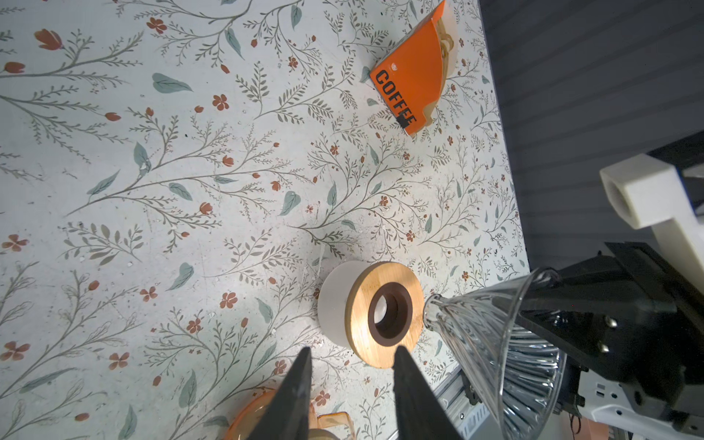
wrist cam up-down from the tool axis to the orange coffee filter box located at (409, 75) ... 102 mm up
gripper approach distance the orange coffee filter box ... 334 mm
the round wooden collar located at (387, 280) camera depth ... 256 mm
the orange coffee filter box left-right offset from the gripper axis ... 86 mm right
